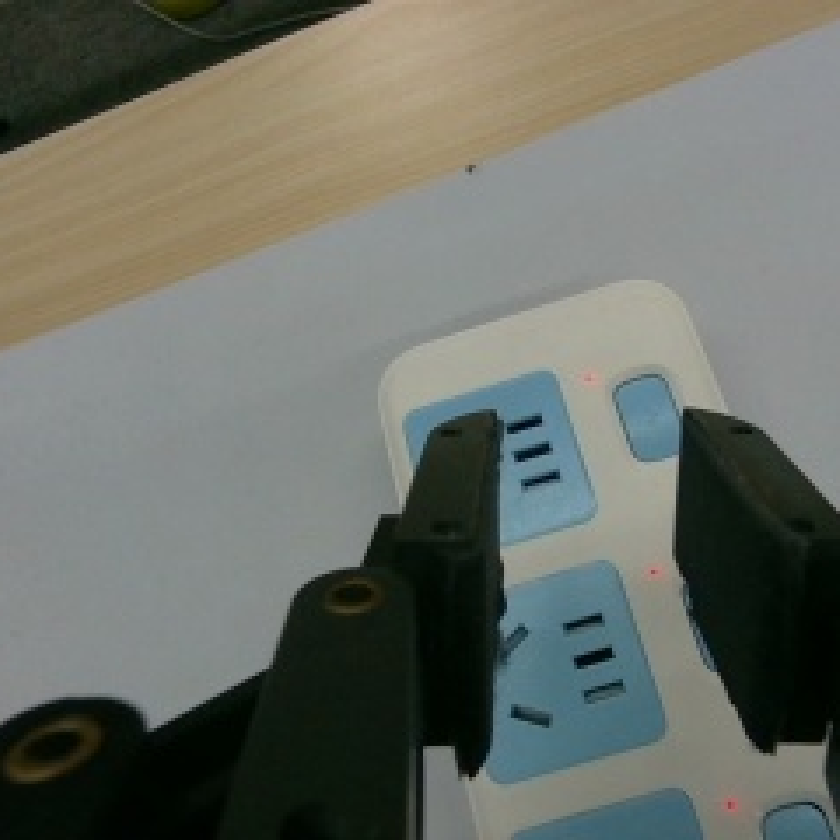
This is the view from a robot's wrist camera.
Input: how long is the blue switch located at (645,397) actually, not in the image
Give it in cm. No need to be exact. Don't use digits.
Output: Two centimetres.
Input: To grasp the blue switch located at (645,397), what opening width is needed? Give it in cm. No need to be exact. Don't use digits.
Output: One centimetre.
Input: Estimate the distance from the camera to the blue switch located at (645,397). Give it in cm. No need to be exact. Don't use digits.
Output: Sixteen centimetres.
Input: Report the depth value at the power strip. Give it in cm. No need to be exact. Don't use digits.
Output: Fourteen centimetres.
